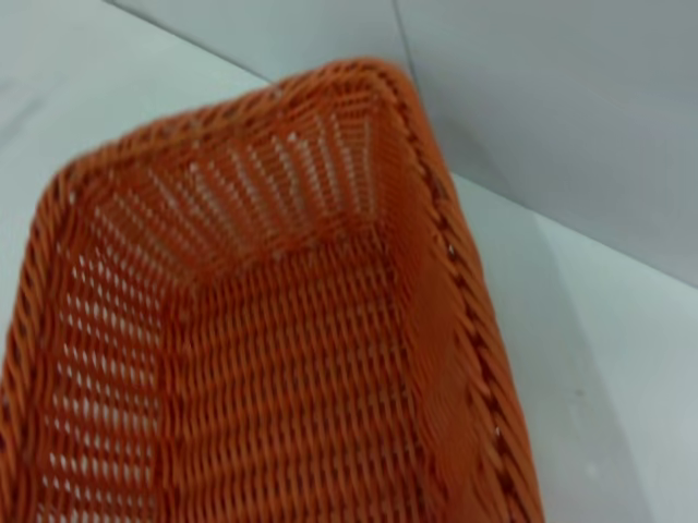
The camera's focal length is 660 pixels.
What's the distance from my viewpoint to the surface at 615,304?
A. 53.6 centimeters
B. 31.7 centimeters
B.
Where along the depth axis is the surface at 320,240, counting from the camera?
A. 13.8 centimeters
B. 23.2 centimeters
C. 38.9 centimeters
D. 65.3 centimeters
C.
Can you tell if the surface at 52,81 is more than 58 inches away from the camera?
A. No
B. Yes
A.
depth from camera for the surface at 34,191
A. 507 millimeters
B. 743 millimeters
A.
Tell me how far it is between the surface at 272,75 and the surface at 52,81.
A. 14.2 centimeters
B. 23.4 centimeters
B.
